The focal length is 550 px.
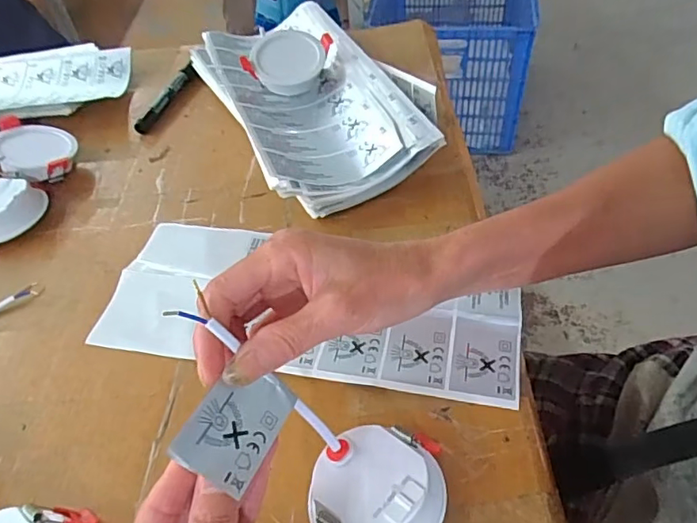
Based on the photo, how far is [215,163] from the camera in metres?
0.532

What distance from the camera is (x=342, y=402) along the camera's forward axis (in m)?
0.339

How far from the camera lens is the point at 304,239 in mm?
268

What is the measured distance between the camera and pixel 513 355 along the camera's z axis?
349mm

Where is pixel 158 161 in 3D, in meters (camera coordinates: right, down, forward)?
(-0.186, -0.098, 0.534)

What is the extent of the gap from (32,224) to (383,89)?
0.332 m

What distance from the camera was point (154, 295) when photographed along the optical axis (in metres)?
0.406

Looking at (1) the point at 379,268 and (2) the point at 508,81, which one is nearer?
(1) the point at 379,268

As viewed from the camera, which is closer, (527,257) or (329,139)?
(527,257)

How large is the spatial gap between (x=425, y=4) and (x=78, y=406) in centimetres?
225.0

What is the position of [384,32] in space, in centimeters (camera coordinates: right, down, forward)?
(4.3, -27.7, 66.7)

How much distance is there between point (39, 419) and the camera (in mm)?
348

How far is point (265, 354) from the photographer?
254 mm

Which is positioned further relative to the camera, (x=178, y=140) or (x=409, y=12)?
(x=409, y=12)

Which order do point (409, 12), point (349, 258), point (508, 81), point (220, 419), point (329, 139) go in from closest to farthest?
point (220, 419) → point (349, 258) → point (329, 139) → point (508, 81) → point (409, 12)

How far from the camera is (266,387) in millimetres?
263

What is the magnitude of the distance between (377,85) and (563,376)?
1.007ft

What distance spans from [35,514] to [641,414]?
0.405 metres

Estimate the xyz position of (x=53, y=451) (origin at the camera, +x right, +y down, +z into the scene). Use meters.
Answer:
(-0.182, 0.117, 0.332)

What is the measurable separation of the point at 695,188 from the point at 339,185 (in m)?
0.244

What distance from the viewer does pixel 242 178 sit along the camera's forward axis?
0.502 meters

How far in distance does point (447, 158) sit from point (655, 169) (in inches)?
7.59

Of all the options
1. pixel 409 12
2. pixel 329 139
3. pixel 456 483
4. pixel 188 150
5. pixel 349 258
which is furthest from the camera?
pixel 409 12
